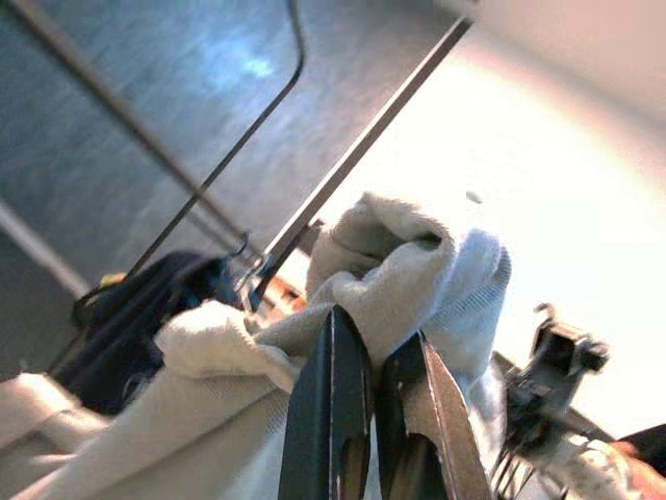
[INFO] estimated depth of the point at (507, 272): 110 mm
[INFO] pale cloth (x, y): (405, 260)
